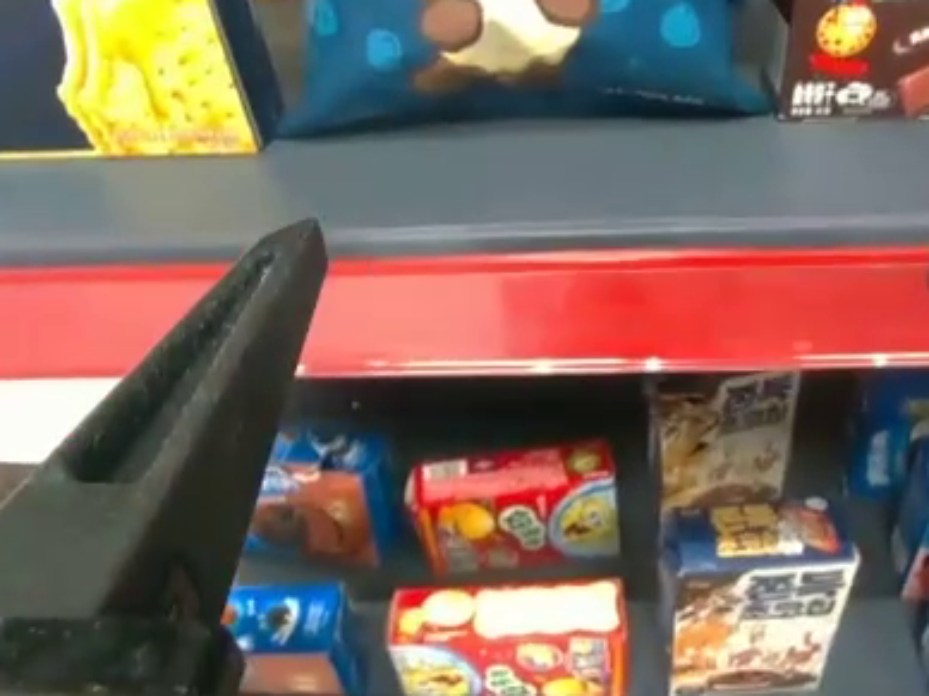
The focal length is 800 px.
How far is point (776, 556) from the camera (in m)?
0.458
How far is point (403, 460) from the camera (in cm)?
64.2
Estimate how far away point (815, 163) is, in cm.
30.1
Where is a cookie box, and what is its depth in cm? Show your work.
Pixel: (504, 639)
Endpoints: (389, 638), (626, 638)
Span in pixels = 626 − 389 = 237 px
Physical span ≈ 15.1 cm
Distance from the camera = focal length × physical span ÷ span in pixels = 800 × 15.1 ÷ 237 = 51.0 cm
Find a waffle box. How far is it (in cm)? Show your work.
Pixel: (760, 560)
Endpoints: (671, 605), (848, 591)
Span in pixels = √((848 − 671)² + (605 − 591)²) = 178 px
Physical span ≈ 10.6 cm
Distance from the camera = focal length × physical span ÷ span in pixels = 800 × 10.6 ÷ 178 = 47.6 cm
